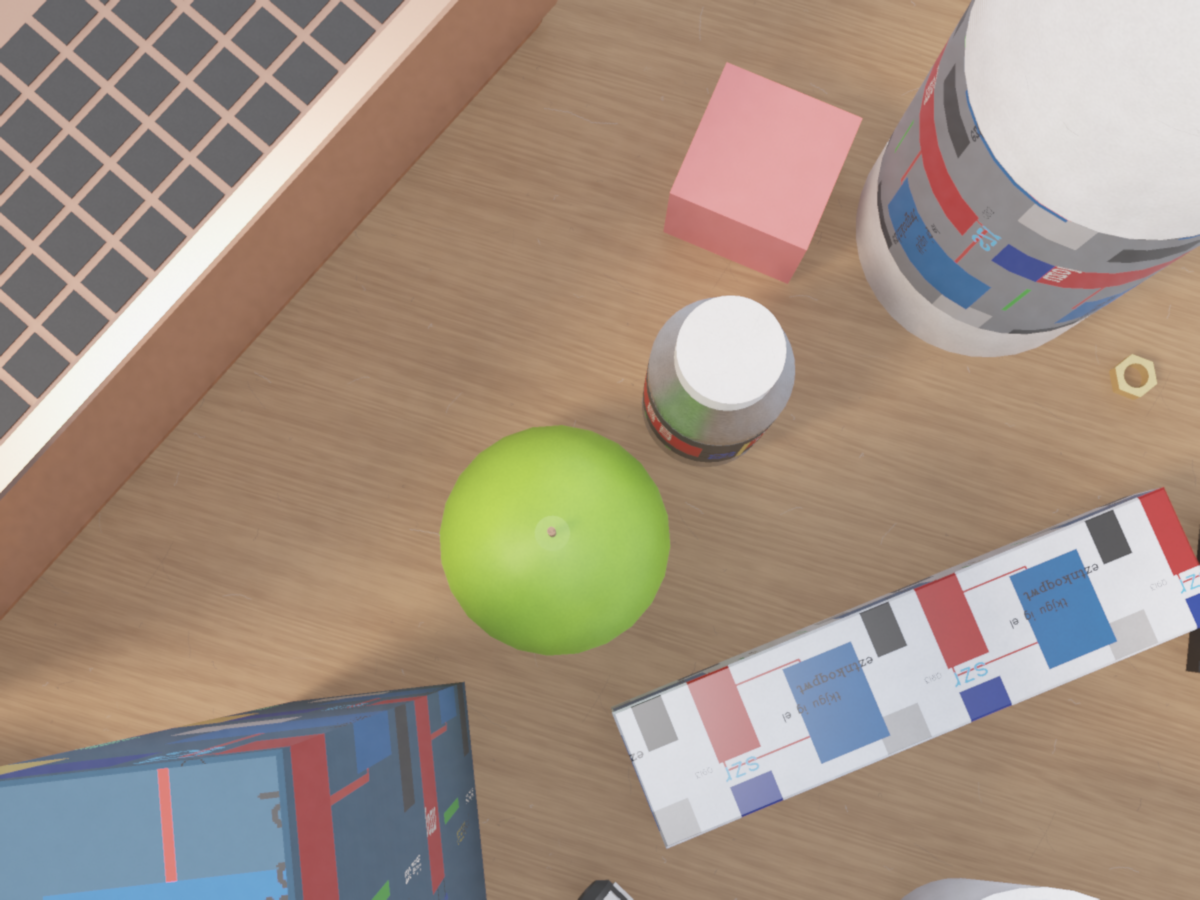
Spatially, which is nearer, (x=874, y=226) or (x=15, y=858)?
(x=15, y=858)

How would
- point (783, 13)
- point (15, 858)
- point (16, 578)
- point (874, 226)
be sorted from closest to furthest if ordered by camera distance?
point (15, 858) → point (16, 578) → point (874, 226) → point (783, 13)

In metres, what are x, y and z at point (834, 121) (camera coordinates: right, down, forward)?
(0.074, -0.104, 0.478)

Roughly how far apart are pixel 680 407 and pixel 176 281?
168mm

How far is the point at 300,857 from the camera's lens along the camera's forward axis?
21.3 centimetres

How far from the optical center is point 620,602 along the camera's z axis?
1.481 feet

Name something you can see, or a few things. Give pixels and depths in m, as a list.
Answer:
- nut [1143,370]: 0.512 m
- box [911,664]: 0.466 m

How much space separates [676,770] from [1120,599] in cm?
14.7

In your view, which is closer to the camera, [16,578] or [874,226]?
[16,578]

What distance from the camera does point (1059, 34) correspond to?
305mm

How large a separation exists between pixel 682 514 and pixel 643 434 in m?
0.030

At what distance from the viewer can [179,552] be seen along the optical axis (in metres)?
0.507

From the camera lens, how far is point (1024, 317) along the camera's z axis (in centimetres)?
45.2

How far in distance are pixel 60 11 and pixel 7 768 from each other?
0.349m

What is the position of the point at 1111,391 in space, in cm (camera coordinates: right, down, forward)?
(17.4, -2.0, 51.5)

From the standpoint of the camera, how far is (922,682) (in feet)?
1.527

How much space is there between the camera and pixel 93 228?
50.8 centimetres

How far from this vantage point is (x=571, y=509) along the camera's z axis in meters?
0.444
